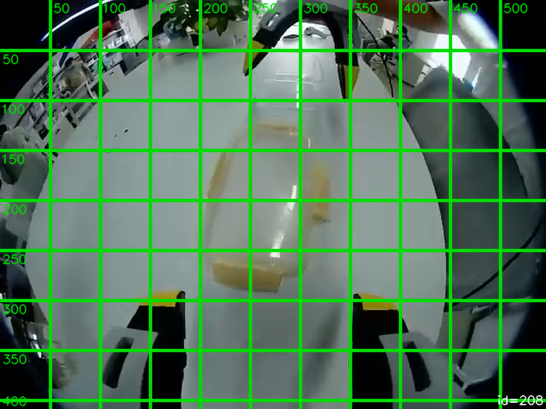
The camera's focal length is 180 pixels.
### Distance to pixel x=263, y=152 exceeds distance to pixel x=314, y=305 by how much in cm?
6.9 centimetres

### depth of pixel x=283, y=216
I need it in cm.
18.2 centimetres

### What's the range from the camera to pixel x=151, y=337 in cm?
5.1 centimetres

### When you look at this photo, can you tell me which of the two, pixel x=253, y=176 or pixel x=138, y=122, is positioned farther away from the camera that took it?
pixel x=138, y=122

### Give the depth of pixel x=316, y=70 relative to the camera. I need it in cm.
33.4 centimetres

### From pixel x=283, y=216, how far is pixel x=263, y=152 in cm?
8.7 centimetres

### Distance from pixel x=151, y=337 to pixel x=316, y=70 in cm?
52.1 centimetres

